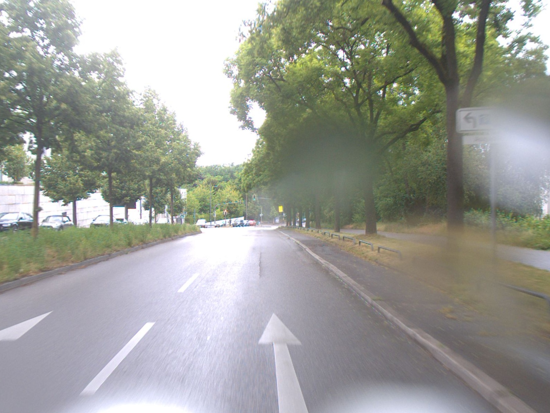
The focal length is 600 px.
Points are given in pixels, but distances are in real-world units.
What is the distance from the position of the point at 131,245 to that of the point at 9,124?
23.6ft

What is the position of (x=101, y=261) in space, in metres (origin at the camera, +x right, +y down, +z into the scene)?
(-5.07, 1.52, 17.33)

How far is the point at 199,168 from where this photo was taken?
4097 centimetres

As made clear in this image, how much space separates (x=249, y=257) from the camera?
1876 centimetres

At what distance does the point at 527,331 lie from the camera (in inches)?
280

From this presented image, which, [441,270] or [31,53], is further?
[31,53]

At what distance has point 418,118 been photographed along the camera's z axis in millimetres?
27424

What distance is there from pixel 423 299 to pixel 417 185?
25640 millimetres

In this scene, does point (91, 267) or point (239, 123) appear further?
point (239, 123)

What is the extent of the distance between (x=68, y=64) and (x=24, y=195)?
4134 cm

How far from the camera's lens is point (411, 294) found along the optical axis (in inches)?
398

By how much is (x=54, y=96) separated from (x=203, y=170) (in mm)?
24886

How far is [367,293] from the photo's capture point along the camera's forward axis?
33.9ft

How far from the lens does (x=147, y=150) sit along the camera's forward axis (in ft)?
87.1

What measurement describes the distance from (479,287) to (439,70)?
19.8ft

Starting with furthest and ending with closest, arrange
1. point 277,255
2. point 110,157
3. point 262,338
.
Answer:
point 110,157
point 277,255
point 262,338

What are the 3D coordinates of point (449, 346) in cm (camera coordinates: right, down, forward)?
(181, 138, 623)

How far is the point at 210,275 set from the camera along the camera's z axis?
13.5 meters

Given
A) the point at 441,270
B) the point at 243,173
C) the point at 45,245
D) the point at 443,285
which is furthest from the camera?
the point at 243,173

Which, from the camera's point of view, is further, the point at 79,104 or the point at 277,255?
the point at 277,255

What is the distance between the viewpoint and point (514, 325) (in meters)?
7.39

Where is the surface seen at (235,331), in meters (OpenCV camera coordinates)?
(-0.49, 1.46, 7.34)

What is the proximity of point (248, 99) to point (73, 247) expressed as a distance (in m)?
9.53
